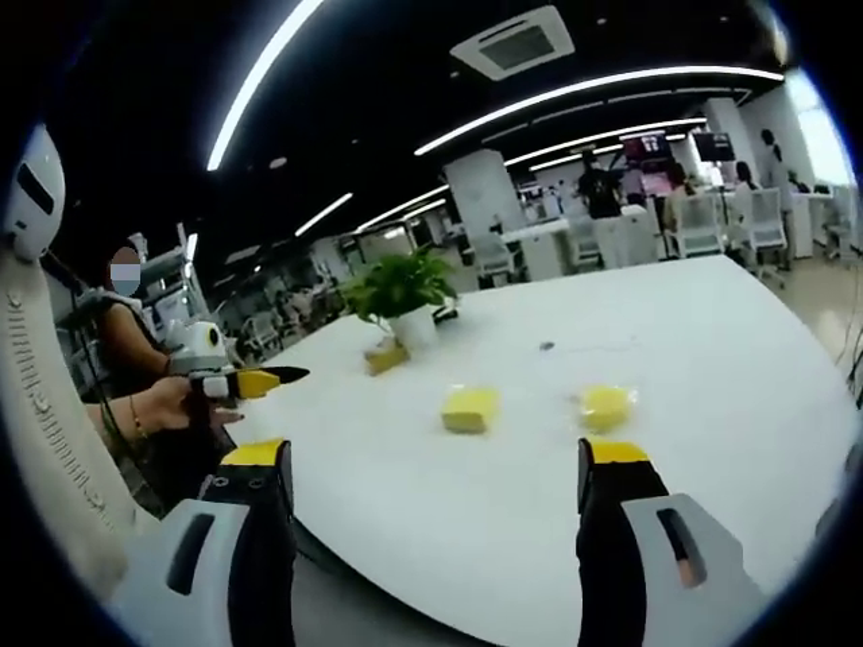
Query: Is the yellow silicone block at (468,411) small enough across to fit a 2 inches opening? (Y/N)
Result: N
